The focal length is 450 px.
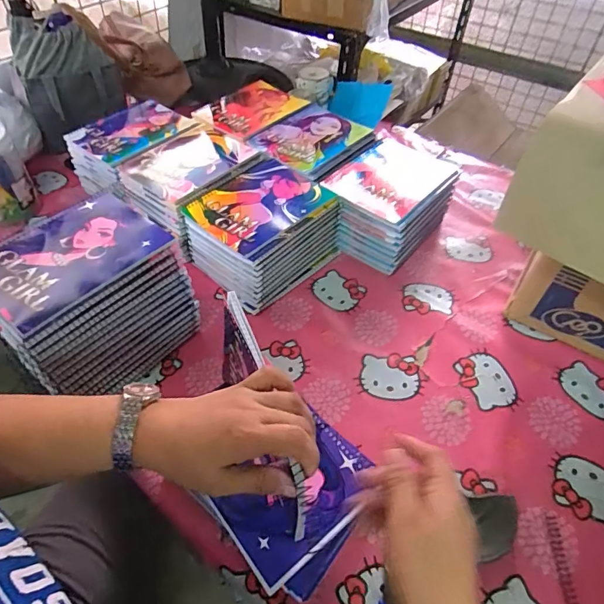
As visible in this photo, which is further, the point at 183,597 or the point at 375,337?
the point at 183,597

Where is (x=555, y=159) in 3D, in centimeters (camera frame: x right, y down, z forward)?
(27.5, -15.6, 49.1)

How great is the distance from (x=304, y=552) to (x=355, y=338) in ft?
1.00

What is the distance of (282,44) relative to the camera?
4.938 ft

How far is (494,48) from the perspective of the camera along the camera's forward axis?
163.2 cm

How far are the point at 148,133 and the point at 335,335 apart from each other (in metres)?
0.51

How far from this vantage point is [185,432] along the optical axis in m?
0.33

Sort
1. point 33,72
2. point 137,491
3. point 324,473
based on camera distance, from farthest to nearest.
point 33,72 > point 137,491 > point 324,473

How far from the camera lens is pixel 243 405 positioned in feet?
1.12

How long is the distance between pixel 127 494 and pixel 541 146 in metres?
0.63

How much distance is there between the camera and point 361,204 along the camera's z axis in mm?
713

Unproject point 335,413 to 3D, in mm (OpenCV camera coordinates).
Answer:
(42, 143, 592)

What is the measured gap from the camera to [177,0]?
1.18 m

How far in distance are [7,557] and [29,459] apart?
3.55 inches

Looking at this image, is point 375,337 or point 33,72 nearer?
point 375,337

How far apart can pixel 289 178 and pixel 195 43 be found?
0.82 metres

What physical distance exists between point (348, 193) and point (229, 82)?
60.3 centimetres

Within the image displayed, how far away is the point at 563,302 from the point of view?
0.63m

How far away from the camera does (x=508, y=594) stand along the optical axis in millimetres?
472

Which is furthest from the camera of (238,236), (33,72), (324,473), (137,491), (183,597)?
(183,597)

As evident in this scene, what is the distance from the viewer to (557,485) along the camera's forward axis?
54.3 cm

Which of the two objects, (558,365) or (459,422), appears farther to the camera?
(558,365)

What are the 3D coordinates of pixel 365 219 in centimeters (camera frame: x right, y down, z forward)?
(10.0, -13.1, 70.7)
